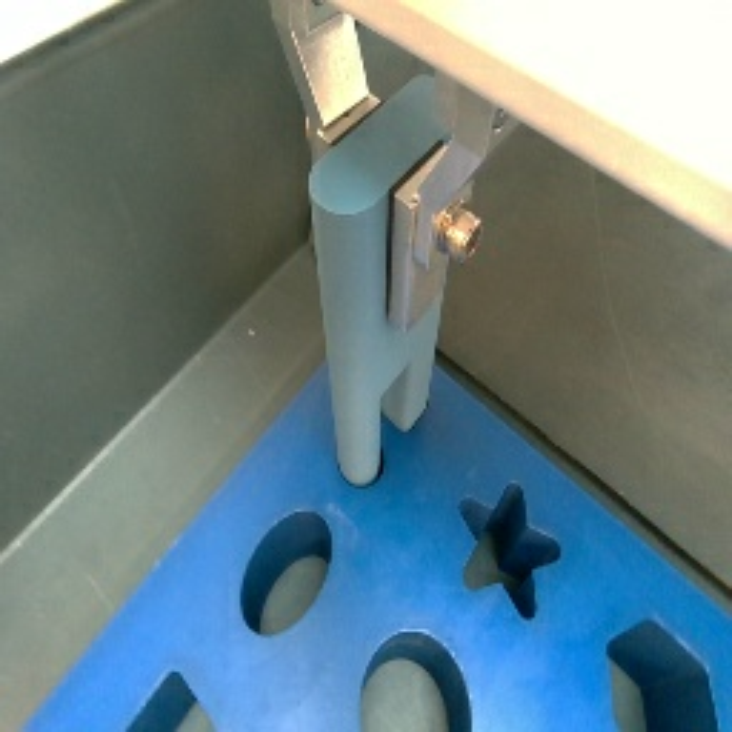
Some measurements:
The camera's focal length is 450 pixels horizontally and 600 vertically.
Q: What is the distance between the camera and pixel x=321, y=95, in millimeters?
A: 125
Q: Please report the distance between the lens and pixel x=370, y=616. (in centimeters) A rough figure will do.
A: 18
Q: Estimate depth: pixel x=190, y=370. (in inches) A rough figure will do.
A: 12
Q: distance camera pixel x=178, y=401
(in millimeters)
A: 287
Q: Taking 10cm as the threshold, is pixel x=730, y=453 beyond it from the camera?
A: Yes
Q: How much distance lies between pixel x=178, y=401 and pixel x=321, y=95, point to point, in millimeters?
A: 207
